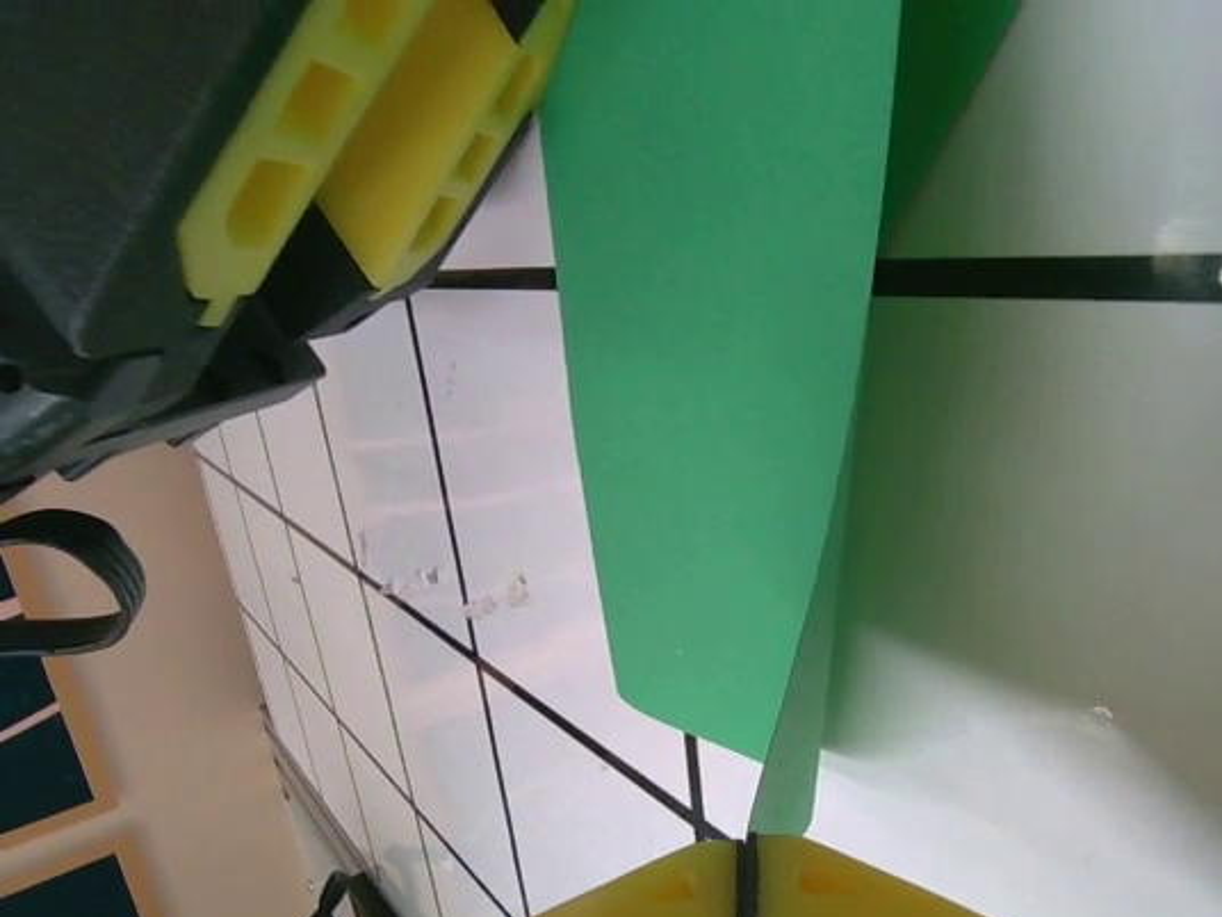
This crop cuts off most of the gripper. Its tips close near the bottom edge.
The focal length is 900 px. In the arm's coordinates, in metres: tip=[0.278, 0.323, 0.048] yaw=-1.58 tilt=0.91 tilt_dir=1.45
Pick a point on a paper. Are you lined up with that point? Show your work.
Paper: at (717, 343)
Spot straight below the gripper: (965, 764)
Gap right in the image ≈ -0.043 m
Gap up in the image ≈ 0.049 m
Image right, in the arm's axes = (cos(yaw), sin(yaw)) = (cos(-1.58), sin(-1.58)) = (-0.009, -1.000)
Image up, in the arm's axes = (-sin(yaw), cos(yaw)) = (1.000, -0.009)
Move = gap right * image right + gap up * image up = -0.043 * (-0.009, -1.000) + 0.049 * (1.000, -0.009) = (0.049, 0.043) m
New position = tip + move = (0.278, 0.323) + (0.049, 0.043) = (0.327, 0.366) m
Distance to move = sqrt(0.049^2 + 0.043^2) = 0.065 m
Lined up (within 0.02 m)? 0.065 >= 0.02, so no
